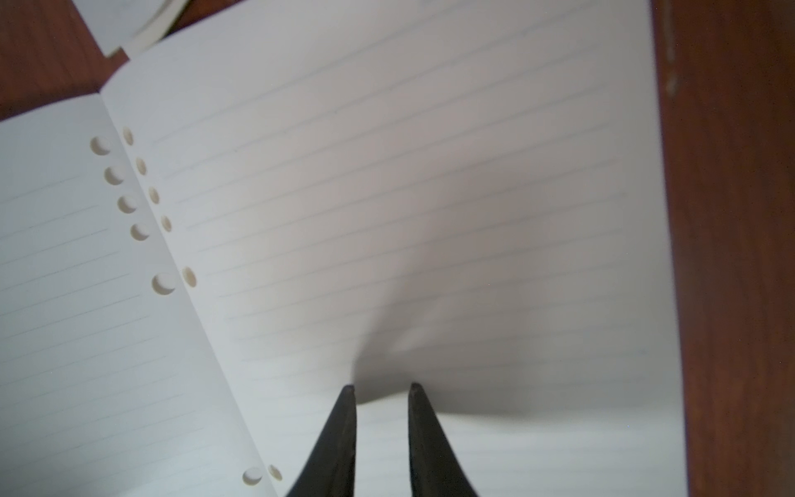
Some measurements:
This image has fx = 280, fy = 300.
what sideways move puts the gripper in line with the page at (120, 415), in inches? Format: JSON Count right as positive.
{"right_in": -4.8}
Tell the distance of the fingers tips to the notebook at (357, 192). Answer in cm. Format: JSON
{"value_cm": 6.7}
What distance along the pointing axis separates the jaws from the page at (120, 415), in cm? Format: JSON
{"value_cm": 1.8}
